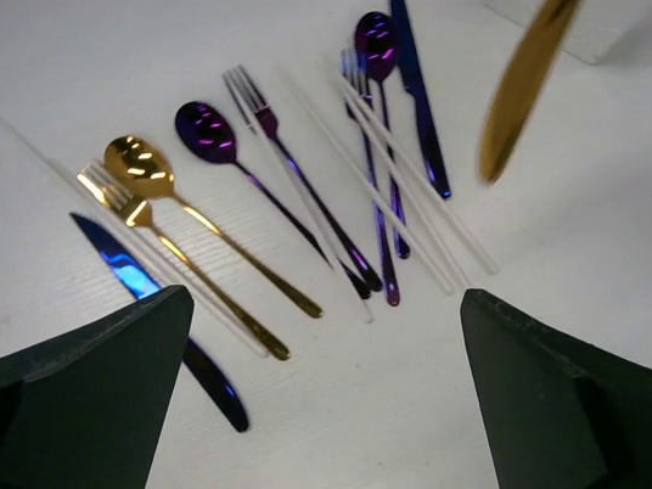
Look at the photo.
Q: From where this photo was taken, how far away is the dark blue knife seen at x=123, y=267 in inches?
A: 14.6 inches
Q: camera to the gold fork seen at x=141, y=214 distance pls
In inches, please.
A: 14.9 inches
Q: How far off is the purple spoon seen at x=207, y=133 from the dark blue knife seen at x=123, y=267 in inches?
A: 4.8 inches
